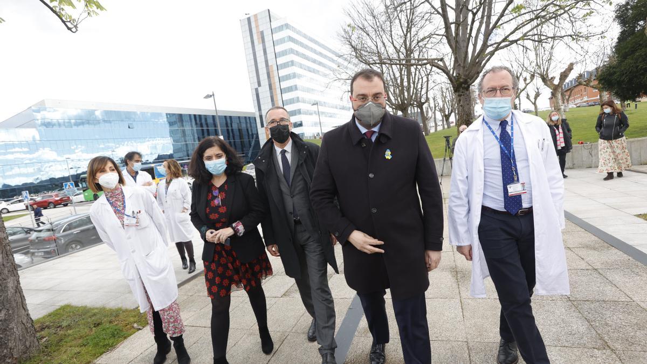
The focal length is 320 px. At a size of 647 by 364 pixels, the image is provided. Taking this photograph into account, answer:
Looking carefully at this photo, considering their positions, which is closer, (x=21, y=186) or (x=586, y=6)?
(x=586, y=6)

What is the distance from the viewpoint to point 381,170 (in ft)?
6.36

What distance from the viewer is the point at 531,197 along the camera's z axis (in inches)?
81.0

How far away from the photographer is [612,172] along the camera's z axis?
28.0 ft

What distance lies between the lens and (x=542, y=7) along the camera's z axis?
29.2 ft

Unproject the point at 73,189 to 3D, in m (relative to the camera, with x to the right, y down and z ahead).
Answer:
(-20.30, 0.61, 26.31)

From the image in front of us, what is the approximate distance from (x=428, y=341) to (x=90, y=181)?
10.2 feet

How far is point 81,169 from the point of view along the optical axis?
47250 mm

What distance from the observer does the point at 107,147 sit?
168ft

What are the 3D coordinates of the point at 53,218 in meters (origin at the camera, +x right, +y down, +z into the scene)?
(-11.36, 1.54, 13.64)

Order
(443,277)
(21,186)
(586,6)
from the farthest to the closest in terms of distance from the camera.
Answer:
(21,186), (586,6), (443,277)

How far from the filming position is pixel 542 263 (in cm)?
207

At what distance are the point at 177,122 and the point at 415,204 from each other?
208ft

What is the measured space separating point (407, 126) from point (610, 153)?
956cm

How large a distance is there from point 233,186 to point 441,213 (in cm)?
173

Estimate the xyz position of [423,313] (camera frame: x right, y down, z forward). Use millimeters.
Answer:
(629, 825, 2039)

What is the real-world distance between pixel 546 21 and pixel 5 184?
5516 centimetres

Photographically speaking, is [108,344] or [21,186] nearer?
[108,344]

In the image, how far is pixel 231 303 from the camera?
4113 millimetres

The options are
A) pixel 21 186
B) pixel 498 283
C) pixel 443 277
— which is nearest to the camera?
pixel 498 283

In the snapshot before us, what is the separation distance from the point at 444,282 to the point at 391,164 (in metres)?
2.52

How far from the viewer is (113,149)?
51.5 metres
